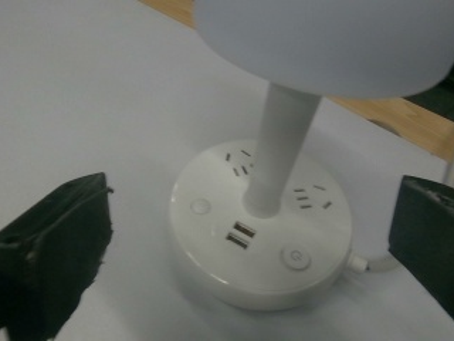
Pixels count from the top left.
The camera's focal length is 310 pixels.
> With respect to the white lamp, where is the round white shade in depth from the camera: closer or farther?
Closer
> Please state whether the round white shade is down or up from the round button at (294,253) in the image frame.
Up
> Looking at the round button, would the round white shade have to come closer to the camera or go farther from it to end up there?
Farther
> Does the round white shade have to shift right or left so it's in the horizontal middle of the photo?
Left
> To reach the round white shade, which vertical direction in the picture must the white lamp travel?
Up
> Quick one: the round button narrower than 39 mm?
Yes
